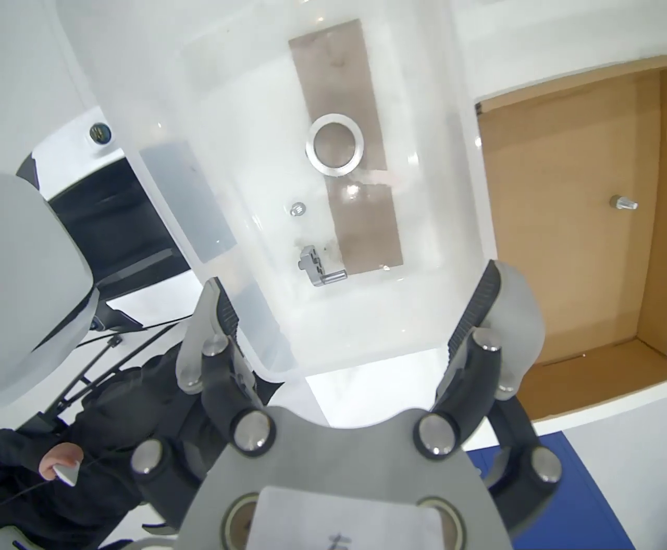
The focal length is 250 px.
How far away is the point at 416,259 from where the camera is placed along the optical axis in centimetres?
26.6

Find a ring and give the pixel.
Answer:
(334, 145)

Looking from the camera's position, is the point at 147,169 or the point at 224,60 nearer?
the point at 147,169

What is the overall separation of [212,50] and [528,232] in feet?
1.078

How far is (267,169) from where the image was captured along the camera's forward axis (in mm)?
230

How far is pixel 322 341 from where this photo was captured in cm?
30.7

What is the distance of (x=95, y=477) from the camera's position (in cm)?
62.5

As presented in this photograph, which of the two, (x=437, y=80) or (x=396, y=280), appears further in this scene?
(x=396, y=280)

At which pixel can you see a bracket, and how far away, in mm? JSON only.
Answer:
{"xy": [315, 263], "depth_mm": 248}

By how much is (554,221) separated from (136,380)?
3.124 ft

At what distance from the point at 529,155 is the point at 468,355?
0.738 ft

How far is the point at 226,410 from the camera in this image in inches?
2.59

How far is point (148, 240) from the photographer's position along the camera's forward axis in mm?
626

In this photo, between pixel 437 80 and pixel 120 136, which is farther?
pixel 437 80

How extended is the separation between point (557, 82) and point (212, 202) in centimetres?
27.7

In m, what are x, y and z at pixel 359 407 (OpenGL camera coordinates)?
(0.024, -0.208, -0.353)

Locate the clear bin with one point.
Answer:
[251,292]

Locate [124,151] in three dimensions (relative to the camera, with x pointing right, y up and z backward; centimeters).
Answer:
(-12.5, 6.4, -13.3)

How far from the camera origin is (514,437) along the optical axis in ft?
0.233

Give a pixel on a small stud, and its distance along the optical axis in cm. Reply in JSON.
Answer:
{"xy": [297, 209], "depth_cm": 24.1}

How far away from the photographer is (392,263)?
0.879ft
